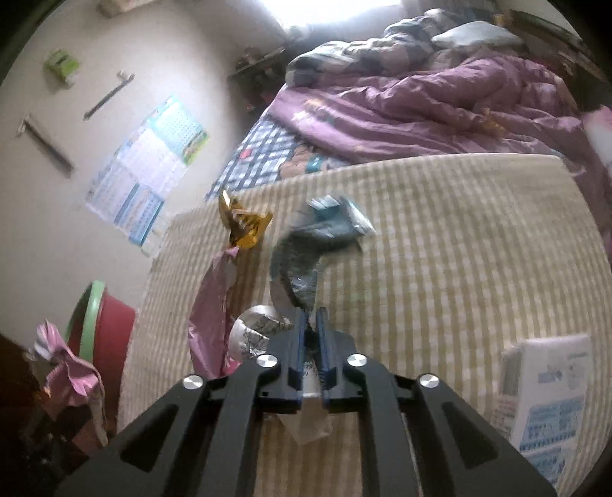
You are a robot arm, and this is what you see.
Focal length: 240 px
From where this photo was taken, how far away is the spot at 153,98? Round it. 1.21 m
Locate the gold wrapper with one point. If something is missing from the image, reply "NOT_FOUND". 243,224
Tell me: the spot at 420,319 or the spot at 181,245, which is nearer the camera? The spot at 420,319
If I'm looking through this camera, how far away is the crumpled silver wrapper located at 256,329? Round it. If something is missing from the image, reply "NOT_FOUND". 0.13 m
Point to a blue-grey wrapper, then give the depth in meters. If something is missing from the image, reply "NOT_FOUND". 329,222, 0.15 m
